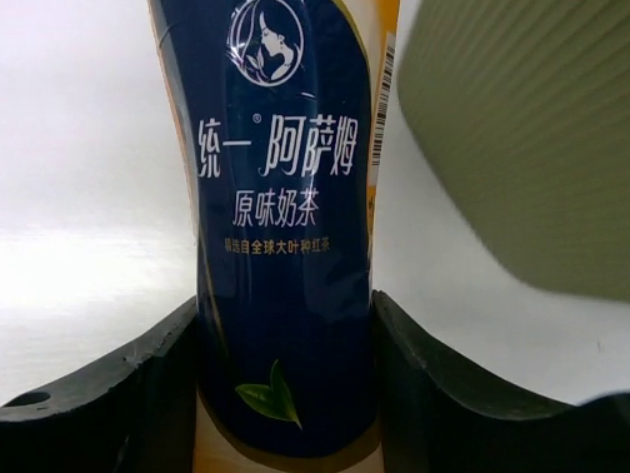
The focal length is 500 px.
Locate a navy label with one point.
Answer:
(281, 213)

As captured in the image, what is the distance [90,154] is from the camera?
286 millimetres

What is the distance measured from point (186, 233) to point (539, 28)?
0.208 meters

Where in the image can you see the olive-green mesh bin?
[556, 113]

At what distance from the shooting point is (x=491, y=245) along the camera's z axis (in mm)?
283

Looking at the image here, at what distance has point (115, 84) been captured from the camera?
292 millimetres

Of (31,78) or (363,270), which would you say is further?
(31,78)

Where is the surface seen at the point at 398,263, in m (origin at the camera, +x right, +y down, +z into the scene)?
(0.049, 0.016, 0.294)

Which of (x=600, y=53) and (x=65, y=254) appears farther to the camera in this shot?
(x=65, y=254)

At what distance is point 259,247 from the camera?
0.339 feet

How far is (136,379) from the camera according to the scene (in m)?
0.085

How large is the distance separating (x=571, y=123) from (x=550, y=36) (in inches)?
1.07

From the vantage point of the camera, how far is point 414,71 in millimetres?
254

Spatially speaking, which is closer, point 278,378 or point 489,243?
point 278,378

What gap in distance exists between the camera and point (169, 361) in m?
0.093

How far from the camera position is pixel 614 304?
0.304 metres

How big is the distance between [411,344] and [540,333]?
0.235 m

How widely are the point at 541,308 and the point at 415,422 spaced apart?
0.953ft

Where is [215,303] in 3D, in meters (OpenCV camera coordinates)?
(-0.022, 0.015, 0.109)
